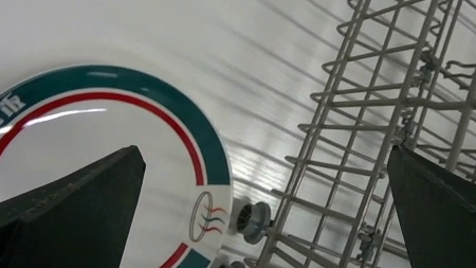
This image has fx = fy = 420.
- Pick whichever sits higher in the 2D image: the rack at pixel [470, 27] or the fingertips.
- The rack at pixel [470, 27] is higher in the 2D image.
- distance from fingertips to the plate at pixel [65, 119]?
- 219 mm from the fingertips.
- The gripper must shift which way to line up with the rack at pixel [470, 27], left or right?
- Easy: right.
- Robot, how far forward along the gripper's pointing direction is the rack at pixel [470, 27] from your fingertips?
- 313 mm.
